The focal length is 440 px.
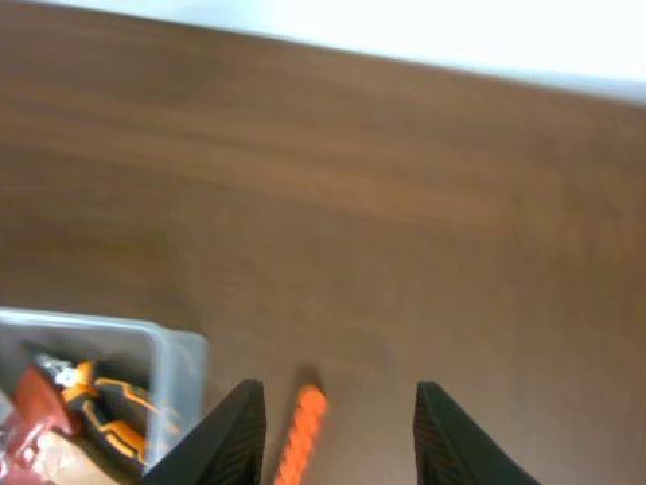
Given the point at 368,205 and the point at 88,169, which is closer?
the point at 368,205

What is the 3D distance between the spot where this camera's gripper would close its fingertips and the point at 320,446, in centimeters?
28.7

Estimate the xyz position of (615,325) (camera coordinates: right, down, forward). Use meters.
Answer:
(0.236, 0.067, 0.344)

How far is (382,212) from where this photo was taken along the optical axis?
1.248 ft

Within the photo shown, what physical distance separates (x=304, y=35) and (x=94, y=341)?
1.096ft

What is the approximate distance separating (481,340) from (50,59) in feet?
1.611

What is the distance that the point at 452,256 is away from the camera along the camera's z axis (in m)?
0.367

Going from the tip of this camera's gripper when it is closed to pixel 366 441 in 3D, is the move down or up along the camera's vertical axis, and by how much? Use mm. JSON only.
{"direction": "down", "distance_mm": 124}

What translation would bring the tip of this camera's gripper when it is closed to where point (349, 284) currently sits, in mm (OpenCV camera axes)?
(20, 1, 277)

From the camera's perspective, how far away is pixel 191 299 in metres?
0.384

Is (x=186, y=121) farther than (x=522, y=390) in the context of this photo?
Yes

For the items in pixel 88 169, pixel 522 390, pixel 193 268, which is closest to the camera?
pixel 522 390

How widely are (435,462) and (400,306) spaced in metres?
0.295

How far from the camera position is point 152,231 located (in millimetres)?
399

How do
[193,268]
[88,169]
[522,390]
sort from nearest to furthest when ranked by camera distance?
[522,390]
[193,268]
[88,169]

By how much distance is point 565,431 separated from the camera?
1.094 ft

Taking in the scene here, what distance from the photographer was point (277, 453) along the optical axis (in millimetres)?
354

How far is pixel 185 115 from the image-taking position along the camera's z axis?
416 mm

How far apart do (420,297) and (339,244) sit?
0.267ft

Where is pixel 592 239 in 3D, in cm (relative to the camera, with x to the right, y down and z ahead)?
(22.6, -0.3, 35.8)

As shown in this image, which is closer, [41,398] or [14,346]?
[41,398]

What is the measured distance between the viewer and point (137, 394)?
14.17 inches

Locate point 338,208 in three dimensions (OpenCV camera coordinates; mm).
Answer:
(14, -30, 385)

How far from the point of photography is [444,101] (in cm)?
39.3

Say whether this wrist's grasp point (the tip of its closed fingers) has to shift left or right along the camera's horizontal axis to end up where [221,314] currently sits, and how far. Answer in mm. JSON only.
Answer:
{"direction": "left", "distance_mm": 90}

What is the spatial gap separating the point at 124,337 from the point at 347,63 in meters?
0.319

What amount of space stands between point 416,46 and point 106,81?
0.983 feet
